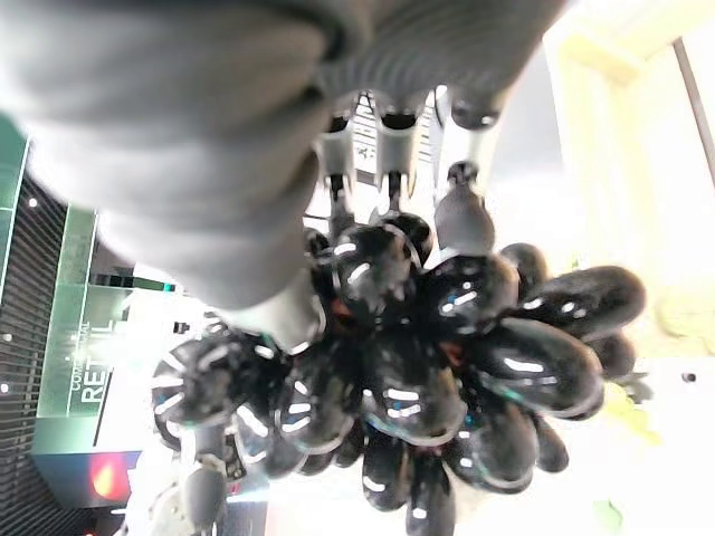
Operator: Give me the depth of pixel (694, 158). Measure in inches. A rough figure will do. Say it as you would aloud.
Robot: Fifteen inches.
Operator: Give me the depth of pixel (610, 143). Measure in inches. A rough figure will do. Say it as you would aloud.
Robot: Sixteen inches.
Operator: Give me the depth of pixel (286, 144). Measure in inches. A rough figure will do. Say it as you would aloud.
Robot: Two inches.
Operator: Give me the depth of pixel (368, 46). Measure in inches. A rough figure will do. Say it as you would aloud.
Robot: Two inches.
Operator: Give me the depth of pixel (387, 309). Measure in inches. A rough figure will do. Say it as you would aloud.
Robot: Three inches.
Operator: Give me the depth of pixel (612, 59). Measure in inches. A rough figure will do. Say it as you would aloud.
Robot: Seventeen inches.
Operator: I want to know how far pixel (440, 275) is from the camera. Measure in inches. A rough figure will do. Say it as you would aloud.
Robot: Three inches.
Operator: Length of the straight line joining pixel (387, 309) and pixel (612, 59)? Measure in inches. A rough figure will do. Say it as you would aloud.
Robot: Twenty-two inches.
